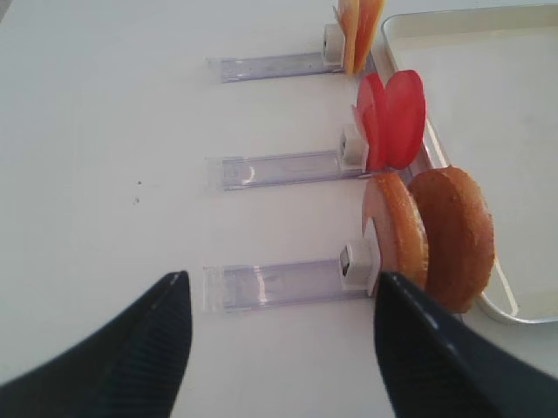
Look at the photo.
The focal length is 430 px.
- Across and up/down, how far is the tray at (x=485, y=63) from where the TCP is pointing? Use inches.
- Right 8.9 inches, up 1.1 inches
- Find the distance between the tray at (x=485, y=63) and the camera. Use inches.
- 18.5 inches
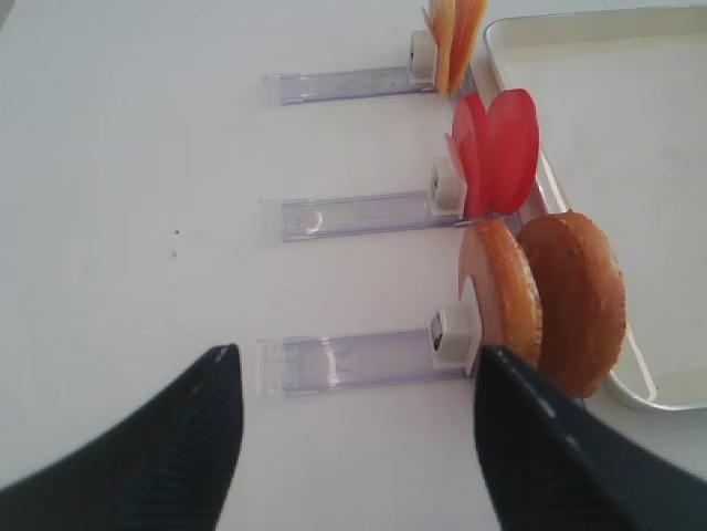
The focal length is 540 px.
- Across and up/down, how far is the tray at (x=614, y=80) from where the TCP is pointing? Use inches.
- Right 8.9 inches, up 1.1 inches
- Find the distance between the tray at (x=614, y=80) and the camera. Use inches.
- 18.5 inches
